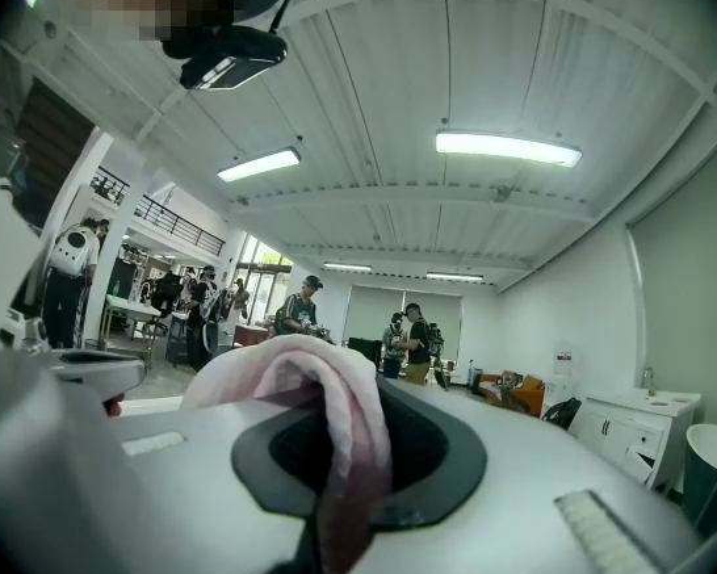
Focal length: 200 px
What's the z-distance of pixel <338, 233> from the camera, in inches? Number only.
152.7

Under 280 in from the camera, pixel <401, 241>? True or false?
True

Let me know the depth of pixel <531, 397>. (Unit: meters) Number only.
2.341

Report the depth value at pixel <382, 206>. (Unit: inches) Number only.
110.3

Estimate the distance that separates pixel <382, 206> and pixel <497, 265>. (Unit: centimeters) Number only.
263.1

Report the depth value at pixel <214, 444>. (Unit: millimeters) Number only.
68

